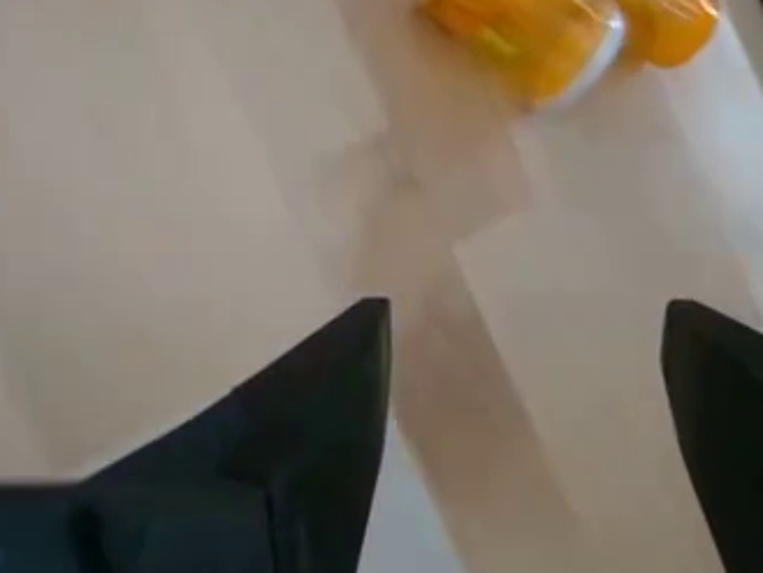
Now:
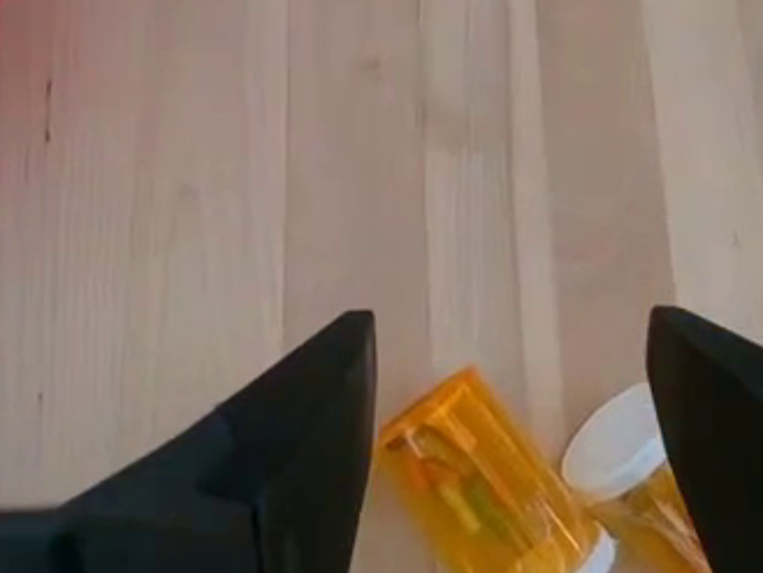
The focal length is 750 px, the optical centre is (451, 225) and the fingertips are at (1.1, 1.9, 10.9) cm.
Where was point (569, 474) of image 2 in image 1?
out of view
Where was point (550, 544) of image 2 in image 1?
[574, 35]
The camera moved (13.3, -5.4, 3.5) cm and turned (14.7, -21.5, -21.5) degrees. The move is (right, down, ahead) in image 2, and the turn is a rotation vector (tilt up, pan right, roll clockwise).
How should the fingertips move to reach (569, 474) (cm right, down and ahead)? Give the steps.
In image 1: out of view, so can't triangulate
Estimated depth ≈ 23.2 cm
Right of the camera = (x - centre x) * depth / focal length = (569 - 451) * 23.2 / 750 = 3.7 cm
Down from the camera = (y - centre y) * depth / focal length = (474 - 225) * 23.2 / 750 = 7.7 cm
Offset = (right, down, depth) - fingertips = (3.7, 7.7, 23.2) - (1.1, 1.9, 10.9) = (2.6, 5.8, 12.3) cm
Between the fingers? no
